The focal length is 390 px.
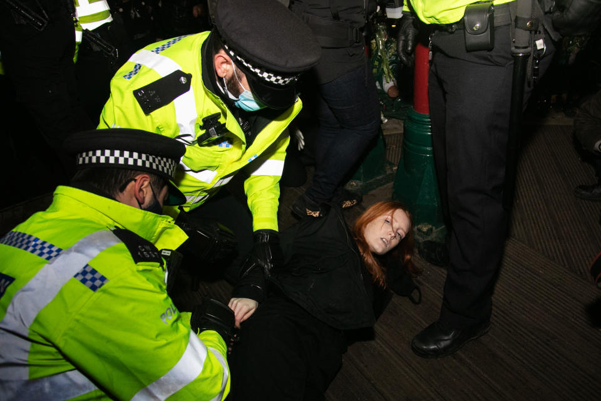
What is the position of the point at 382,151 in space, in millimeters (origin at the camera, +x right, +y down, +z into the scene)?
(651, -384, 3098)

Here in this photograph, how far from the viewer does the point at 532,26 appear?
4.56 feet

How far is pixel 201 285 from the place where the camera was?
2467mm

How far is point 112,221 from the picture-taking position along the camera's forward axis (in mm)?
1185

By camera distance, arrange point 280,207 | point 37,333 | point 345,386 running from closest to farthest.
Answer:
point 37,333
point 345,386
point 280,207

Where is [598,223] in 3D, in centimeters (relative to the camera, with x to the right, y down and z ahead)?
(211, 16, 277)

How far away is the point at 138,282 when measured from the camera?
1048 millimetres

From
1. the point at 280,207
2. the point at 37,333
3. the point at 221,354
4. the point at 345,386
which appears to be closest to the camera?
the point at 37,333

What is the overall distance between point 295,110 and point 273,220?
0.55m

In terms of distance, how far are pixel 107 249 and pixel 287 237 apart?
3.61 ft

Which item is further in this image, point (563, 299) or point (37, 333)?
point (563, 299)

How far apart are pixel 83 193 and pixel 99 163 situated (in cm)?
11

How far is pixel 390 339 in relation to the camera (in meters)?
2.14

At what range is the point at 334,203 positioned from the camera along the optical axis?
213 centimetres

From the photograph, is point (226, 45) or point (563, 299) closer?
point (226, 45)

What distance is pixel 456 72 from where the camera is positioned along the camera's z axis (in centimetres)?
158

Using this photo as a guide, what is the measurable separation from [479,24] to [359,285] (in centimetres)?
120

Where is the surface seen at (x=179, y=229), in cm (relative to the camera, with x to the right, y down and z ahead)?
(-46, 11, 149)

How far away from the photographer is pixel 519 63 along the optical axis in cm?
141

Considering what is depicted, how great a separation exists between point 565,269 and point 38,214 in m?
2.77

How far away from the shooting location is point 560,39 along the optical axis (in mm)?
1537

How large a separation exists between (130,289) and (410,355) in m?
1.57
